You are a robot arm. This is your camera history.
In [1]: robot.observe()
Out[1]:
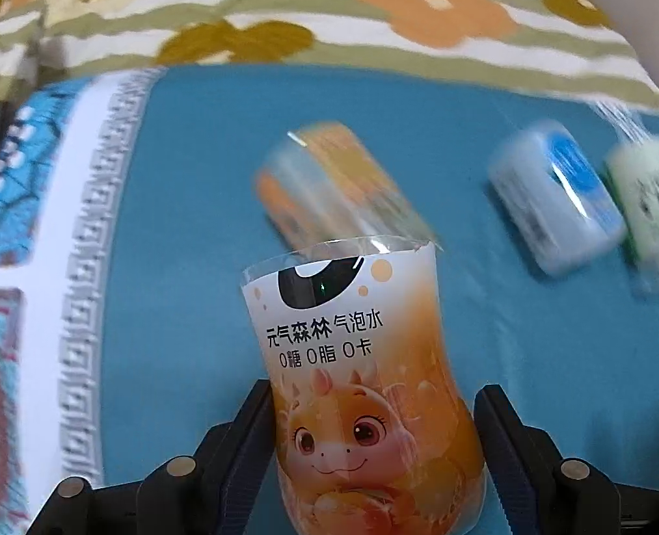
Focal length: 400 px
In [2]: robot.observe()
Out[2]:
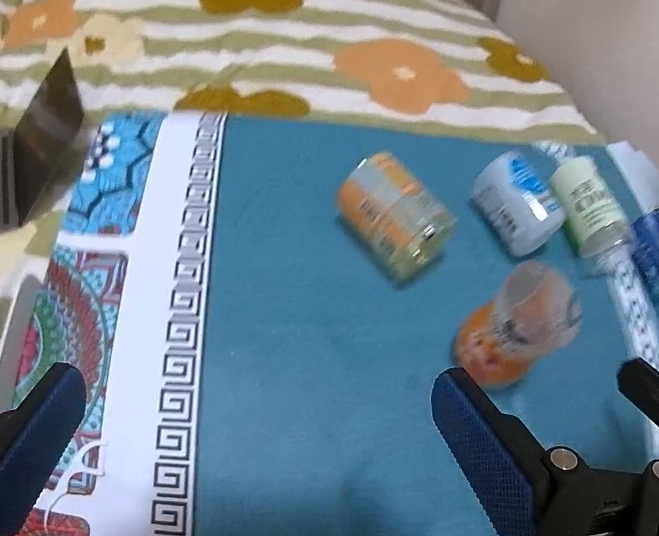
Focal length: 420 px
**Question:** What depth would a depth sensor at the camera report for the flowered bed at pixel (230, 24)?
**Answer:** about 81.4 centimetres

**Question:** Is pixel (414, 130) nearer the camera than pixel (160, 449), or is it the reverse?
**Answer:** pixel (160, 449)

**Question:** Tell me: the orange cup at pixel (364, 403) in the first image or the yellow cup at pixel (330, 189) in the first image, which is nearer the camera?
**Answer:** the orange cup

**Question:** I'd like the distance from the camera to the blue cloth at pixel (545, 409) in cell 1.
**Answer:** about 20.0 centimetres

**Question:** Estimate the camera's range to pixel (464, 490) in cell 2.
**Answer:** about 24.8 centimetres

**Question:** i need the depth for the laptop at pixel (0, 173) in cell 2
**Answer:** about 53.3 centimetres

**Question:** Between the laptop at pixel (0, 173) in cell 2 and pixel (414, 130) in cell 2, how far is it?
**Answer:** about 74.1 centimetres

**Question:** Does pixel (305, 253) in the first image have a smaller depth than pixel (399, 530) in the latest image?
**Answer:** yes

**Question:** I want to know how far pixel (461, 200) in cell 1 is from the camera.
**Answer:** about 24.1 centimetres

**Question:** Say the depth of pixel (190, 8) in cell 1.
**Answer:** about 55.3 centimetres

